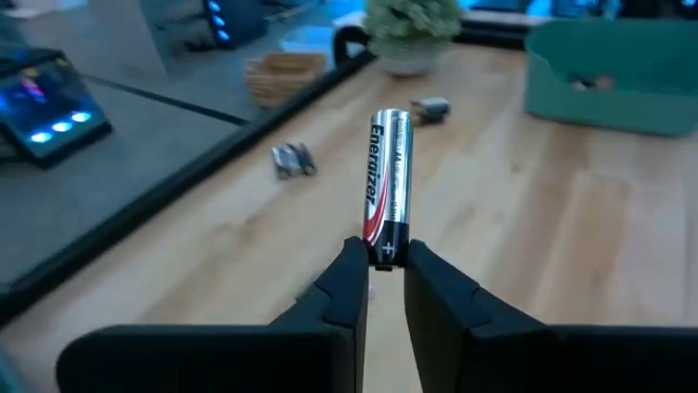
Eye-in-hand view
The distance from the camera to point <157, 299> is 296 millimetres.
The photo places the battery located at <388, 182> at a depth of 105 millimetres.
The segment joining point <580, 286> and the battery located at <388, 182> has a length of 241 millimetres.
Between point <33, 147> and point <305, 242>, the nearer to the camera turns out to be point <305, 242>.
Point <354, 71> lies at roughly 596 millimetres from the camera.
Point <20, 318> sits 295 millimetres from the camera.
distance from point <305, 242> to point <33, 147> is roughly 2530 millimetres
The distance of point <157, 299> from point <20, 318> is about 116 millimetres.
